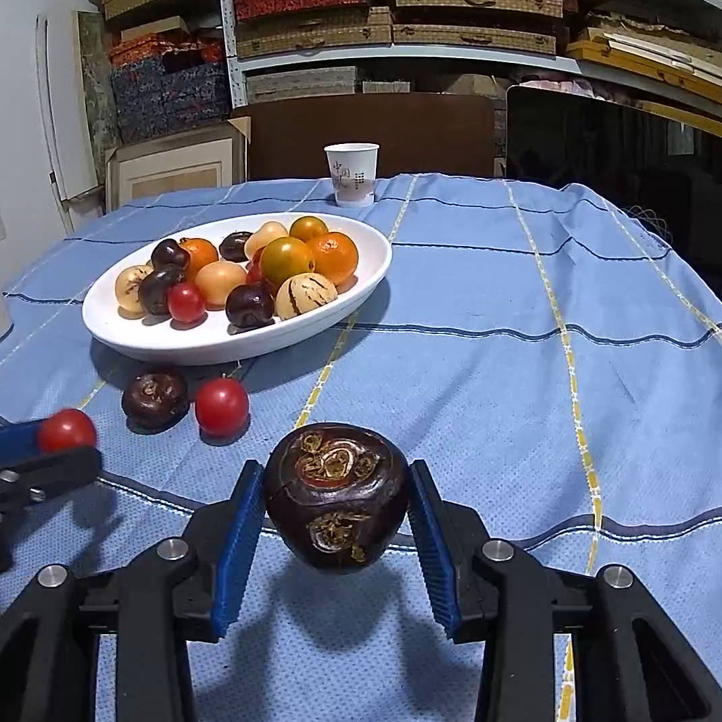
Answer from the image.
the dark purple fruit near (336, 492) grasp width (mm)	41
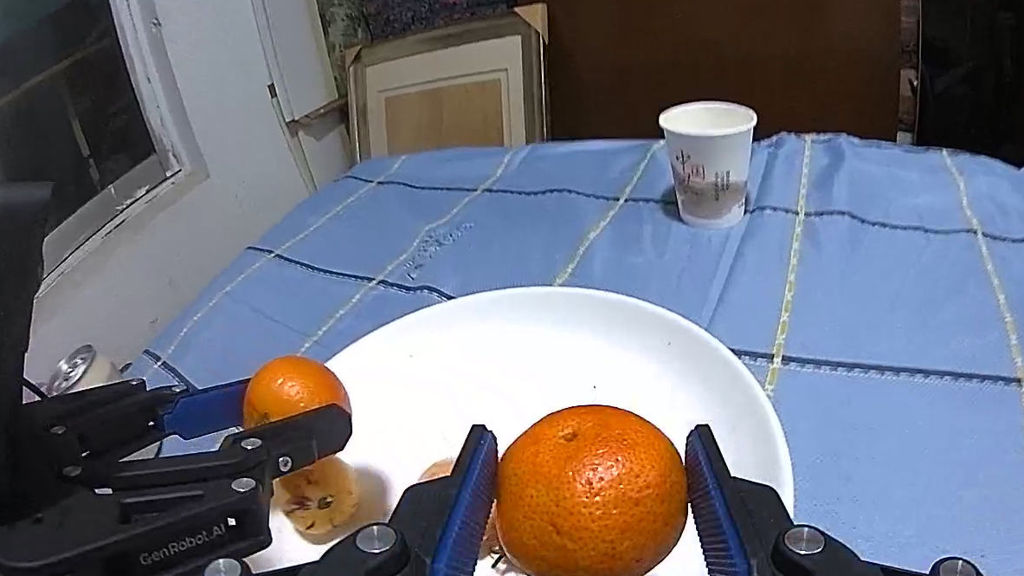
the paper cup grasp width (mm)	58
